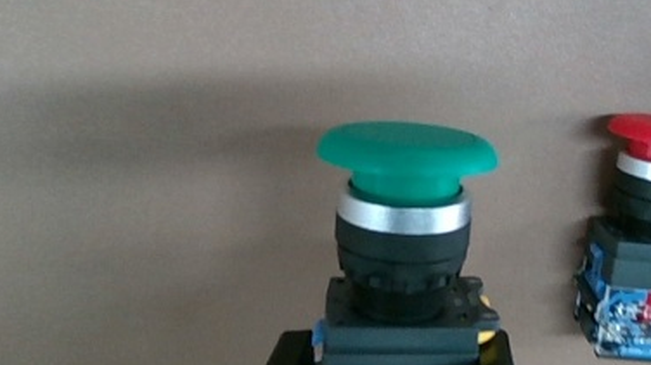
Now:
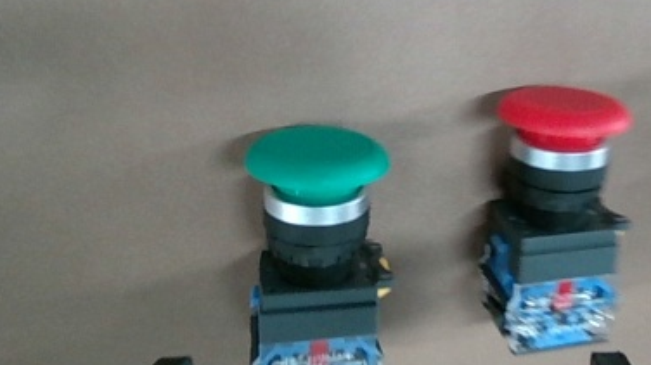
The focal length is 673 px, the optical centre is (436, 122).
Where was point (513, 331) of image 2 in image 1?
[599, 334]
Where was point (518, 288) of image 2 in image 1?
[609, 289]
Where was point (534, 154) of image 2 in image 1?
[637, 165]
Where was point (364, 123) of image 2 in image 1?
[487, 124]
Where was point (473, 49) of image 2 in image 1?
[592, 72]
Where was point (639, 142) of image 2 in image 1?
out of view
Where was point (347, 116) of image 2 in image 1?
[473, 115]
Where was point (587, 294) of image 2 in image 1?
out of view
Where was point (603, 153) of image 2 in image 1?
out of view
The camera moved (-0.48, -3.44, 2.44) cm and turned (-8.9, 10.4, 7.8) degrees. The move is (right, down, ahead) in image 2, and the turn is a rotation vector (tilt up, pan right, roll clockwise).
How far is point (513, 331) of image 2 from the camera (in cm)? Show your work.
Same point in image 1: (599, 334)
Lens distortion: small
Corrected for the turn = (599, 334) rotated by (8.9, -10.4, -7.8) degrees = (489, 205)
Shift in y = 205 - 331 = -126 px
Pixels from centre = 205 - 122 = 83 px
Depth = (focal length * move down - pixels from centre * move ahead) / shift = (673 * (-3.44) - 83 * 2.44) / (-126) = (-2315.12 - 202.52) / (-126) = -2517.64 / (-126) = 20.0 cm
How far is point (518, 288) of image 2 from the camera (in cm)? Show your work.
Same point in image 1: (609, 289)
Lens distortion: small
Corrected for the turn = (609, 289) rotated by (8.9, -10.4, -7.8) degrees = (494, 163)
Shift in y = 163 - 288 = -125 px
Pixels from centre = 163 - 122 = 41 px
Depth = (focal length * move down - pixels from centre * move ahead) / shift = (673 * (-3.44) - 41 * 2.44) / (-125) = (-2315.12 - 100.04) / (-125) = -2415.16 / (-125) = 19.3 cm
